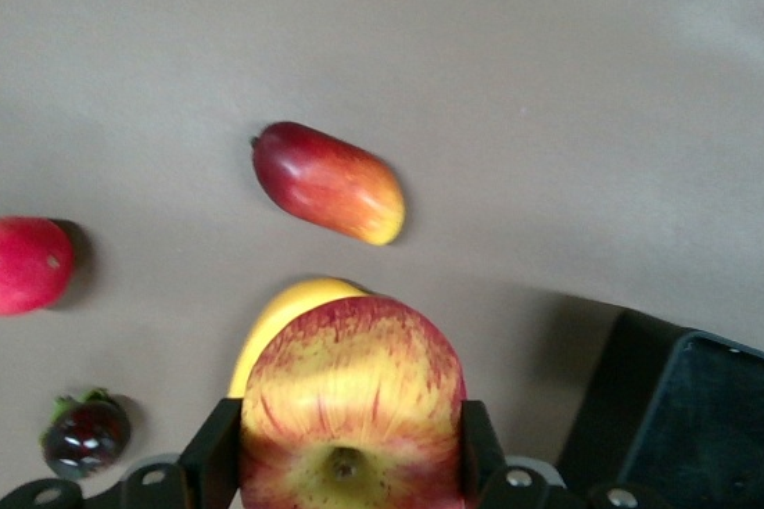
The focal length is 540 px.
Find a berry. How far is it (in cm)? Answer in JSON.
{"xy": [86, 433], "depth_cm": 40.5}
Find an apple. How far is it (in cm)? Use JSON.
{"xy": [350, 427], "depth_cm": 13.0}
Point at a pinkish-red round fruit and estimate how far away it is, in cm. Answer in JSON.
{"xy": [6, 264], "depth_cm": 36.9}
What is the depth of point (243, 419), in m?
0.140
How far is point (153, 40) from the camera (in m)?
0.415
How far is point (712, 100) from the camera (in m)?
0.415
